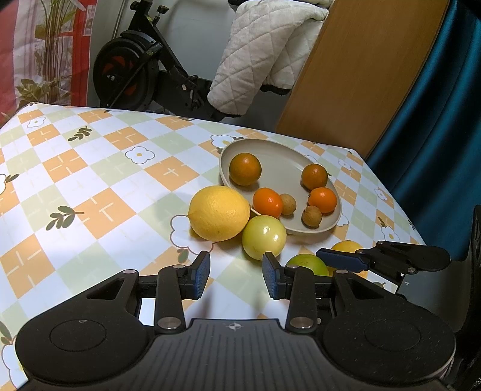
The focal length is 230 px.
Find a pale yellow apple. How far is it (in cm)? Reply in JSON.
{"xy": [264, 237], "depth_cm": 21.7}
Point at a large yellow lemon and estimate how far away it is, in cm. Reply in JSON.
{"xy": [219, 213], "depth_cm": 20.8}
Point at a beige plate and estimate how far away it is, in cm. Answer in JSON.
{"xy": [279, 156], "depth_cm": 38.6}
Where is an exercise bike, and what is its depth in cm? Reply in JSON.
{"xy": [135, 72], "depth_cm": 89.8}
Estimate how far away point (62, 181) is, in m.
0.220
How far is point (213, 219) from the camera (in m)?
0.207
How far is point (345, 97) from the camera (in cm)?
53.8
